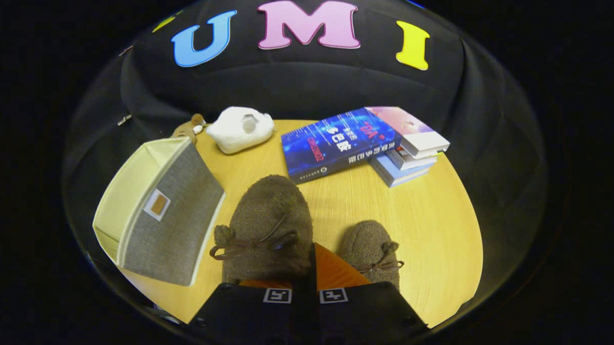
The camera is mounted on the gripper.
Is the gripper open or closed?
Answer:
It looks closed or nearly closed.
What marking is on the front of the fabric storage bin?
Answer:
It has a small white-framed square label with a brown center.
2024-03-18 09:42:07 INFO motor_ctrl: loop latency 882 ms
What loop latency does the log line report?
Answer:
882 ms
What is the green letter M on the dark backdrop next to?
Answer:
The M is pink, not green; it's between the U and the I.
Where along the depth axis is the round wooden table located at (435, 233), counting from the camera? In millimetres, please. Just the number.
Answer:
246
